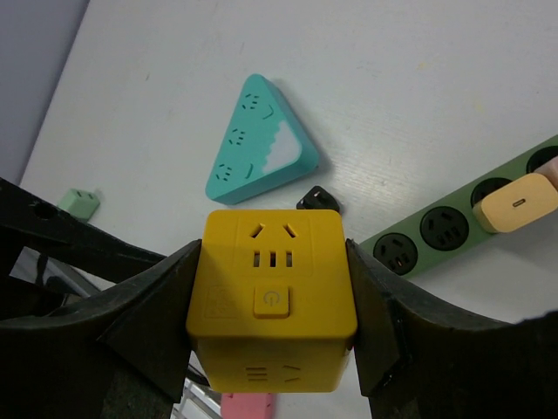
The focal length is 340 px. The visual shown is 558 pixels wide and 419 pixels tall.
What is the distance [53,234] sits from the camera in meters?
0.150

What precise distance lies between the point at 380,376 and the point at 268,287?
4.7 centimetres

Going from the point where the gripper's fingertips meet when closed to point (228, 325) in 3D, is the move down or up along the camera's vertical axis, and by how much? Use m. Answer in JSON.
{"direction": "down", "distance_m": 0.021}

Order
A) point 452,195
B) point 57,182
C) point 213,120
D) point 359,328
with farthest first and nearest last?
point 57,182 > point 213,120 > point 452,195 > point 359,328

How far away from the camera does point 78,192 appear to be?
49.5 cm

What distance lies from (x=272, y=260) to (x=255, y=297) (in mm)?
19

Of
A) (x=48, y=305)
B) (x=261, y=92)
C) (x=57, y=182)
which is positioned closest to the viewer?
(x=48, y=305)

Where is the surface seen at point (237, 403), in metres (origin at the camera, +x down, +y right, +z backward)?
(0.205, -0.050, -0.355)

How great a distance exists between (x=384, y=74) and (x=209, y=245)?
0.294 meters

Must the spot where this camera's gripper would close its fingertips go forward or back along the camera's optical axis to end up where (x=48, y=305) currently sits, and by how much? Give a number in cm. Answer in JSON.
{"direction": "forward", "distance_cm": 3.9}

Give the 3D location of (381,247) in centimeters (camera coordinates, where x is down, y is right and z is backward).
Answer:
(3.5, 8.3, -29.8)

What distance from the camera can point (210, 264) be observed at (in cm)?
13.0

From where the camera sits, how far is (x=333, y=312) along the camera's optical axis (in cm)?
11.6

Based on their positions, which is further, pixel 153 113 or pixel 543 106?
pixel 153 113

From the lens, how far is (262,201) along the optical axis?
0.393 meters

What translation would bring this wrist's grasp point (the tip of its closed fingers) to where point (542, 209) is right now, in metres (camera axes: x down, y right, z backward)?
(-0.018, 0.169, -0.066)

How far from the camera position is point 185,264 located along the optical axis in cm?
12.1

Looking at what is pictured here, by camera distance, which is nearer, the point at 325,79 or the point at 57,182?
the point at 325,79

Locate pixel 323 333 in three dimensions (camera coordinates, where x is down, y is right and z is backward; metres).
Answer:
(0.041, 0.012, -0.112)

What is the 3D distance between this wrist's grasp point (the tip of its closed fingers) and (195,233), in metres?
0.299

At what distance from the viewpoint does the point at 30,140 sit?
616 mm

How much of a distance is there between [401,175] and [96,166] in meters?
0.457

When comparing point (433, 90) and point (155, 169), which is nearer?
point (433, 90)

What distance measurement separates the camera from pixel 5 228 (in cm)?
14.2

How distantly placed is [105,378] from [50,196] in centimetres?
62.4

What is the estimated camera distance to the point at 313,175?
37.0 cm

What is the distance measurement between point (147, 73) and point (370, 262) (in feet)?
1.662
